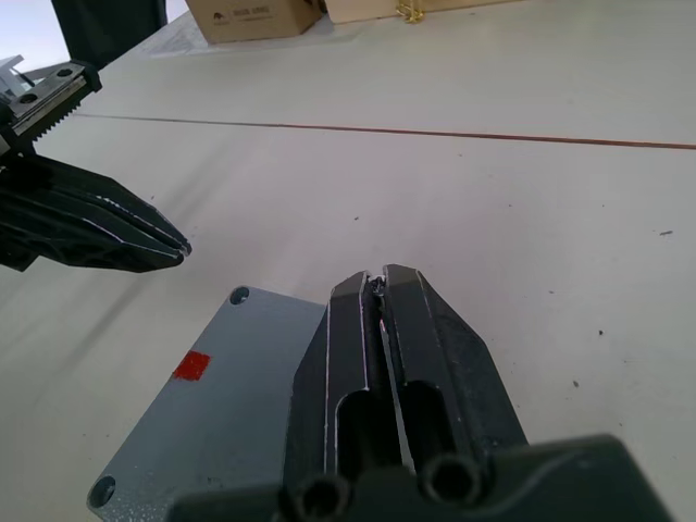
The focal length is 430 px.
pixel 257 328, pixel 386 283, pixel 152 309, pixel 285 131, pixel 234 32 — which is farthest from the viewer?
pixel 234 32

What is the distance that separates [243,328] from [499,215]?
0.142 m

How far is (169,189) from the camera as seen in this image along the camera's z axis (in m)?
0.291

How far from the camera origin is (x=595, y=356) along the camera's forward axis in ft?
0.509

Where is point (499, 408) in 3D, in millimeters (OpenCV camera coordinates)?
(21, 21, 60)

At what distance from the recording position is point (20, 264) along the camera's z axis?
186 millimetres

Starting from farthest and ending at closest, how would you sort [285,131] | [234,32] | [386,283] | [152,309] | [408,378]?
[234,32] > [285,131] > [152,309] > [386,283] > [408,378]

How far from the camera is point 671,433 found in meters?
0.135

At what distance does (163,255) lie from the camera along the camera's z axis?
16.6 centimetres

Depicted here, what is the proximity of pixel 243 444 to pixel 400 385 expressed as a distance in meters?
0.056

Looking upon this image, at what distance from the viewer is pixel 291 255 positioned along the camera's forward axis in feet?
0.707

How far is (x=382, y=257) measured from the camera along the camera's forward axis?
205 millimetres

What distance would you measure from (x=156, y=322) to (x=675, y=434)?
0.212 meters

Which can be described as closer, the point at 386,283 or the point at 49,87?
the point at 386,283

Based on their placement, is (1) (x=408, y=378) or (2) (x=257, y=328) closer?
(1) (x=408, y=378)

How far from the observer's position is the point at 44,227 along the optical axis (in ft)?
0.505

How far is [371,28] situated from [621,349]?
0.376 m

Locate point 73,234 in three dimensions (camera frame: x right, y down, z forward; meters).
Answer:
(-0.100, -0.009, 0.154)

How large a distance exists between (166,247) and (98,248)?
0.024 m

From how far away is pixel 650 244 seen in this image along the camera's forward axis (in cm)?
18.5

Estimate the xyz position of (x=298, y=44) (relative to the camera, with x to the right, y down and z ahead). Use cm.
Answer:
(-4.9, -21.4, 42.1)

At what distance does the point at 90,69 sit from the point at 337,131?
156mm

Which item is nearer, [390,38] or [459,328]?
[459,328]
